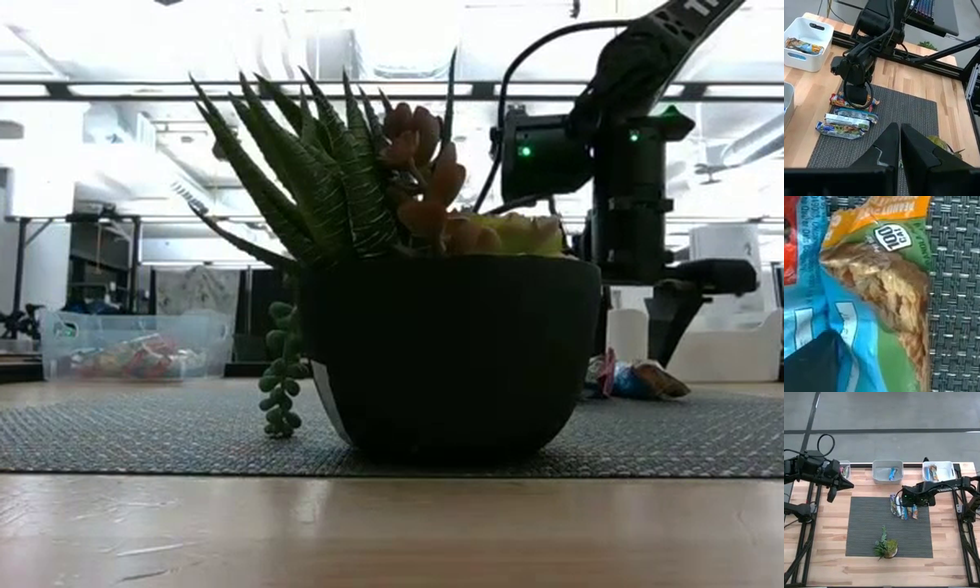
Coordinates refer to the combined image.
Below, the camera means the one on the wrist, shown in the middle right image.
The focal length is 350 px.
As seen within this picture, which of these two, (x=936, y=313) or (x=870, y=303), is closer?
(x=870, y=303)

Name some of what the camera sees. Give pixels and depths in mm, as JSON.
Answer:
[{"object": "orange-and-green bar", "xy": [881, 302], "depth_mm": 94}]

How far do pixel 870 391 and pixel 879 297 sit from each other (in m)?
0.028

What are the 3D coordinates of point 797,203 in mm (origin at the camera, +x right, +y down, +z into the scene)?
(-22, -24, 93)

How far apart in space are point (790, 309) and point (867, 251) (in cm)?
2.9

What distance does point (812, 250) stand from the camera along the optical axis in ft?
0.331

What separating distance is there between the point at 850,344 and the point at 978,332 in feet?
0.153

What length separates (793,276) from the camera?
100mm

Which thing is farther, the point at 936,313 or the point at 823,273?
the point at 936,313

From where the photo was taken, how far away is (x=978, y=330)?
0.121 m

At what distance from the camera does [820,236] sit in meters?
0.101

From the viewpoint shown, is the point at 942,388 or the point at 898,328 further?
the point at 942,388

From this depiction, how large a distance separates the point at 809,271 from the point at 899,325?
31 millimetres

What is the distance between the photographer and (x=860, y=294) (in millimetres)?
95

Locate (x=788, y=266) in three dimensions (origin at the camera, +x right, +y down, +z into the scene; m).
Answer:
(-0.026, -0.008, 0.099)

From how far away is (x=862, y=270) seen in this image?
0.091 metres

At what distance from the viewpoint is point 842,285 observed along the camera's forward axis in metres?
0.096

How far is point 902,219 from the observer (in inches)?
3.91
